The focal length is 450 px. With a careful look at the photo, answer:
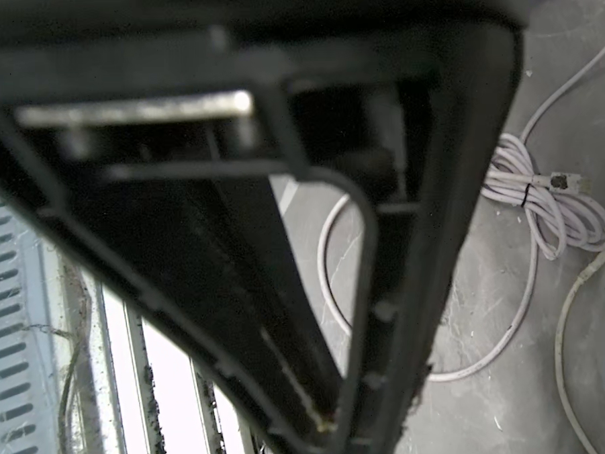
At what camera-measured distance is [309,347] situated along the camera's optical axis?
0.09 m

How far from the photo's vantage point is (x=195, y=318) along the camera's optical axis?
0.256ft

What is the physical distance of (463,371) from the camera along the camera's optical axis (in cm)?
23.8

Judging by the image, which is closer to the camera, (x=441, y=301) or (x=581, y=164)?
(x=441, y=301)

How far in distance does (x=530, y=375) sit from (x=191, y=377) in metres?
0.19

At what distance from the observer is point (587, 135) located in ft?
0.86

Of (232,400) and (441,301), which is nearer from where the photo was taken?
(441,301)

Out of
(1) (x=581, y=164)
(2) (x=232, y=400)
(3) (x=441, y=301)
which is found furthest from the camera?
(1) (x=581, y=164)

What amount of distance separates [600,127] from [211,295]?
285 mm

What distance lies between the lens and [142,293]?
7.7 cm

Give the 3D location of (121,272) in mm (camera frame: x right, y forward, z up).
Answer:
(-24, 74, -6)

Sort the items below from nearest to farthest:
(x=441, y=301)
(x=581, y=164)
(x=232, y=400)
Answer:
(x=441, y=301) < (x=232, y=400) < (x=581, y=164)

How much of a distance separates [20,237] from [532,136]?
12.71 inches

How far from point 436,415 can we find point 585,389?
0.284 feet

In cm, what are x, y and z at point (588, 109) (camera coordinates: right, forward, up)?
(18.8, 26.9, 7.5)

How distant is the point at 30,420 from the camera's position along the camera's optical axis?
29.7 cm

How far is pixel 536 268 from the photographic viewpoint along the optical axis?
24.6cm

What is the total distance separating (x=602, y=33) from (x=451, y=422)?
269 millimetres

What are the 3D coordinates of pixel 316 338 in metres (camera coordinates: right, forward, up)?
(0.004, 0.097, -0.022)

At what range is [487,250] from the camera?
257mm

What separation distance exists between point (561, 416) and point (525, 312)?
5.8cm

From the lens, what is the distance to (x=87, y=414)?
0.29 metres
